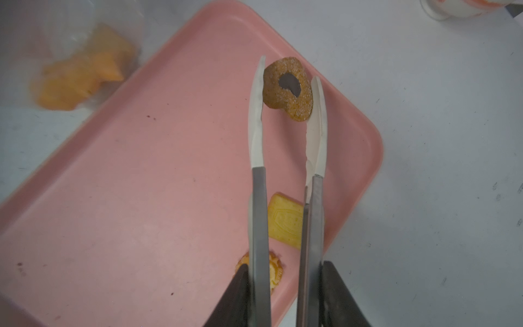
The left/right gap between the gripper fingers and the yellow square cracker located at 285,221 measures 7 mm right.
